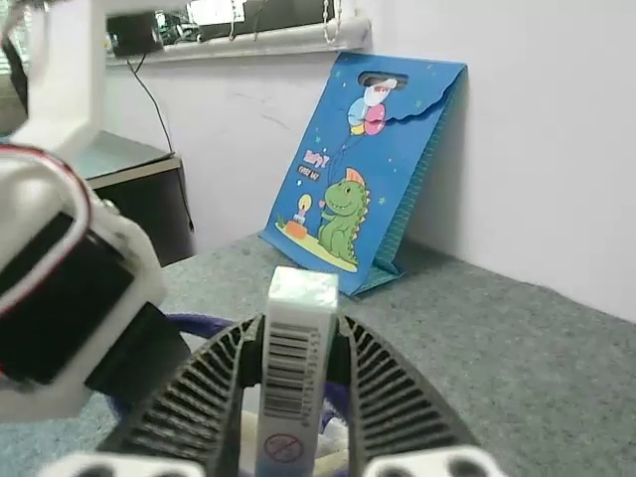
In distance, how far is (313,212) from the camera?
53.8 centimetres

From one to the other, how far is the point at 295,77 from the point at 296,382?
0.585 meters

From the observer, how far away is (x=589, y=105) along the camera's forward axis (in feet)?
1.243

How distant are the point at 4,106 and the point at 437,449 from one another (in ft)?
6.863

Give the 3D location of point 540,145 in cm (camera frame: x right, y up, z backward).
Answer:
(19.9, 8.7, -42.1)

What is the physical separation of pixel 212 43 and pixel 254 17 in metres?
0.101

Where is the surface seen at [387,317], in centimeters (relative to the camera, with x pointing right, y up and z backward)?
(5.8, -7.8, -44.2)

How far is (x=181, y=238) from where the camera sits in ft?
3.869

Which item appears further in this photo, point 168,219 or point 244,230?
point 168,219

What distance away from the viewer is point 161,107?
102.0 centimetres

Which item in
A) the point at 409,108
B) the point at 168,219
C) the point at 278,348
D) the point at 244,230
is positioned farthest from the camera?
the point at 168,219

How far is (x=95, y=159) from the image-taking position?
1.073m

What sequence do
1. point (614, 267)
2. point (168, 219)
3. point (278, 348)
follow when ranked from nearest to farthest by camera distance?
point (278, 348) < point (614, 267) < point (168, 219)

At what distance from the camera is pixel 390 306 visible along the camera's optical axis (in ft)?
1.507

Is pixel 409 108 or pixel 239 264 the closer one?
pixel 409 108

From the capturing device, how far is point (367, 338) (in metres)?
0.114

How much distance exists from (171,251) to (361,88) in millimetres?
881

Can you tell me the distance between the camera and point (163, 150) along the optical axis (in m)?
1.083

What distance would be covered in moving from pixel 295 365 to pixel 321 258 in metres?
0.402

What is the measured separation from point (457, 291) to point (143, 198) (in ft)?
2.988

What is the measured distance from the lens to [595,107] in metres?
0.376

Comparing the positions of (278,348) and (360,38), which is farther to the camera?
(360,38)

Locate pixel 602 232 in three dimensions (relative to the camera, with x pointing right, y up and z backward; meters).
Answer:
(0.247, 0.006, -0.405)
